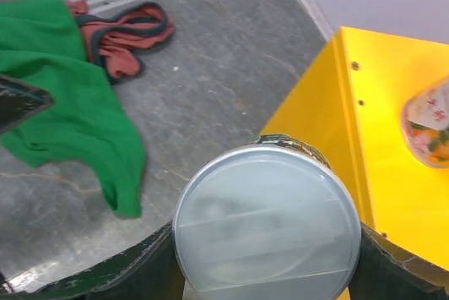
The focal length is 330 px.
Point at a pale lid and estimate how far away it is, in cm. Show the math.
Pixel: (267, 231)
Endpoints: (201, 296), (333, 173)
Size in the image = √((333 - 201)² + (296 - 173)²) = 180 px
Real size ≈ 6.9 cm
Depth = focal length × real size / size in the image = 330 × 6.9 / 180 = 12.7 cm
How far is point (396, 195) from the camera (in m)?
0.241
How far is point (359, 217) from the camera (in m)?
0.245
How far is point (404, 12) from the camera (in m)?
0.573
